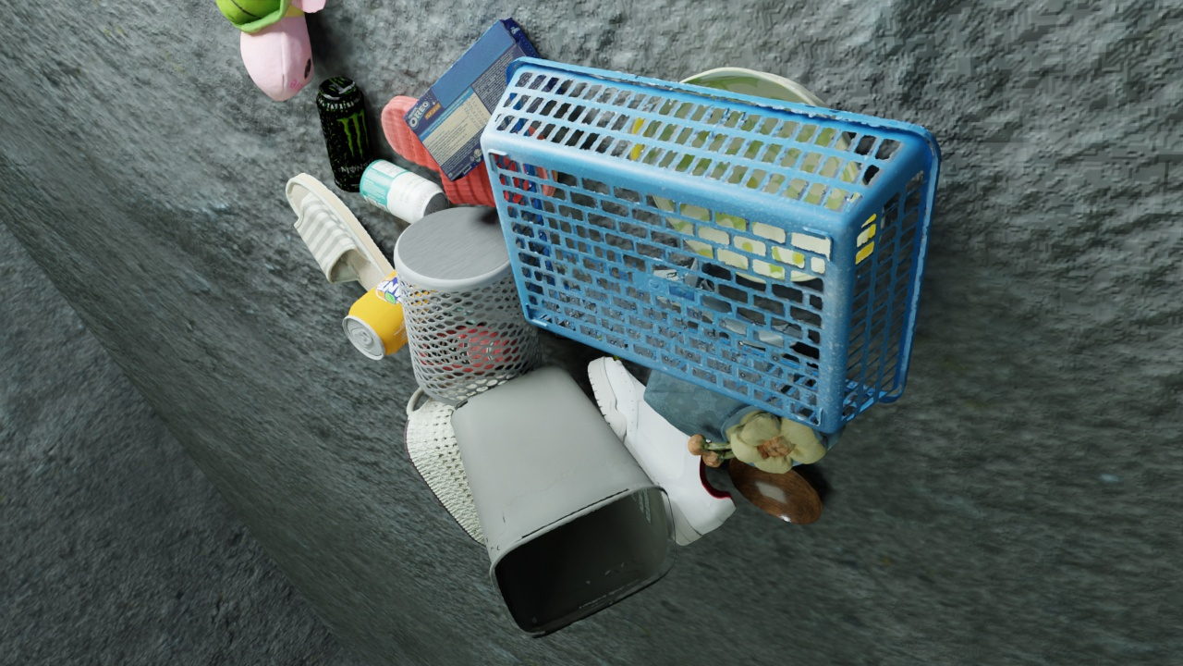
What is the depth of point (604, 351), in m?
0.99
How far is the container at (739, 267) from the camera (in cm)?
68.4
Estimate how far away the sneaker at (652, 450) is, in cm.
98.3
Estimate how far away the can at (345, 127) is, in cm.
99.7
